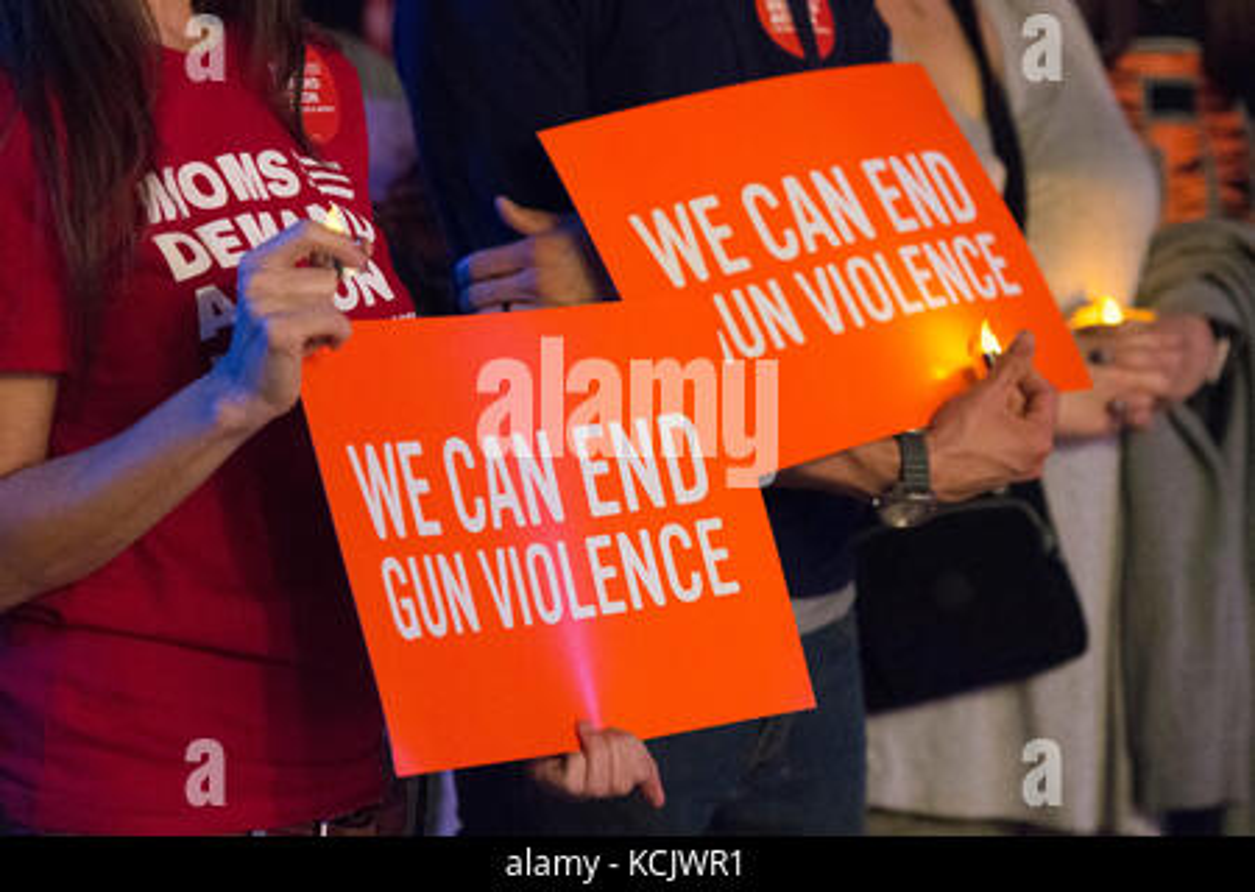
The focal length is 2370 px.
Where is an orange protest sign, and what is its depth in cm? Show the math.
Location: (821, 243)
Endpoints: (548, 132), (1083, 366)
Apparent size = sqrt((1083 - 548)^2 + (366 - 132)^2) = 584 px
Actual size: about 38.5 cm
Depth = focal length * actual size / apparent size = 2370 * 38.5 / 584 = 156.2 cm
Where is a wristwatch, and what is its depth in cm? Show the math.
Location: (910, 486)
Endpoints: (902, 528), (921, 430)
Apparent size = sqrt((921 - 902)^2 + (528 - 430)^2) = 100 px
Actual size: about 6.9 cm
Depth = focal length * actual size / apparent size = 2370 * 6.9 / 100 = 163.5 cm
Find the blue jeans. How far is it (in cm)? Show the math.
Location: (718, 773)
Endpoints: (464, 832), (863, 737)
Apparent size = sqrt((863 - 464)^2 + (832 - 737)^2) = 410 px
Actual size: about 30.0 cm
Depth = focal length * actual size / apparent size = 2370 * 30.0 / 410 = 173.4 cm
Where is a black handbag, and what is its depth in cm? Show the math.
Location: (963, 603)
Endpoints: (863, 653), (1061, 556)
Apparent size = sqrt((1061 - 863)^2 + (653 - 556)^2) = 220 px
Actual size: about 18.1 cm
Depth = focal length * actual size / apparent size = 2370 * 18.1 / 220 = 195.0 cm
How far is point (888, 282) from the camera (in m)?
1.572
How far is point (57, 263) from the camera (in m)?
1.322
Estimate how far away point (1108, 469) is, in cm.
207.1
